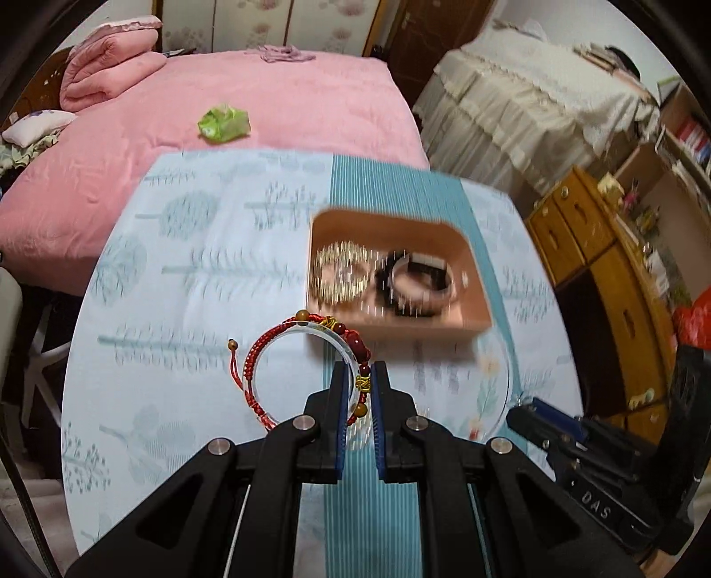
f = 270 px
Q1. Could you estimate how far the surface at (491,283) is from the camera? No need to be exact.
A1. Roughly 33 cm

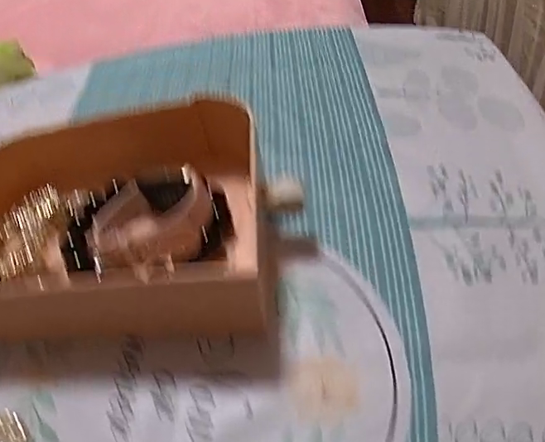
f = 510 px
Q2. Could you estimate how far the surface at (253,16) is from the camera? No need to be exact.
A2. Roughly 74 cm

